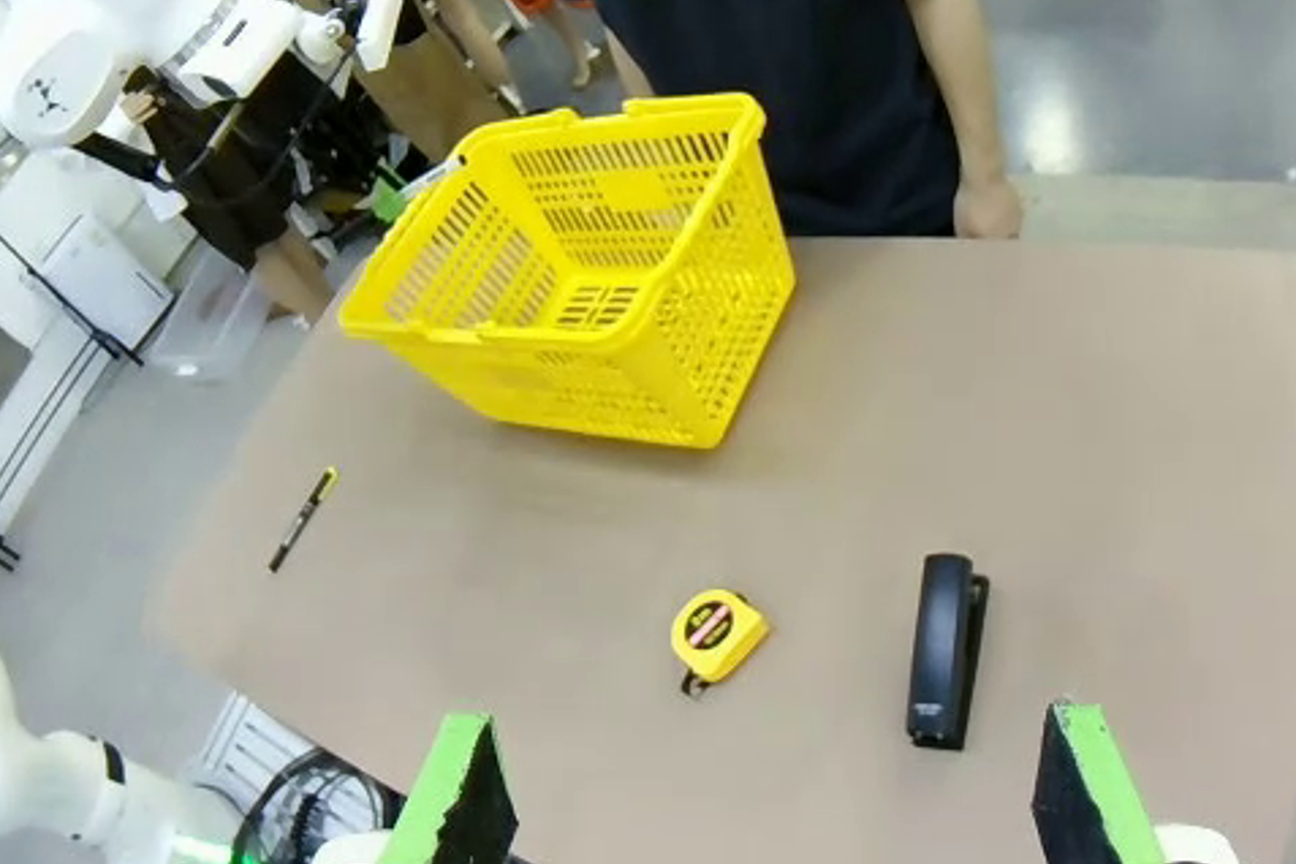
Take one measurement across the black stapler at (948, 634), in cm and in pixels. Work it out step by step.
Physical size: about 11.6 cm
Edges: (934, 745), (959, 556)
Size in pixels = sqrt((959 - 934)^2 + (745 - 556)^2) = 191 px
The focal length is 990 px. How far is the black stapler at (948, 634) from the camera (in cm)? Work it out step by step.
Depth = focal length * physical size / size in pixels = 990 * 11.6 / 191 = 60.1 cm
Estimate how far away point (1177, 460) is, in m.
0.630
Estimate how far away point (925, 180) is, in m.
1.049
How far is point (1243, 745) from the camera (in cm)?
50.6
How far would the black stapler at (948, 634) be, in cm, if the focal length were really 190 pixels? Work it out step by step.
Depth = focal length * physical size / size in pixels = 190 * 11.6 / 191 = 11.5 cm
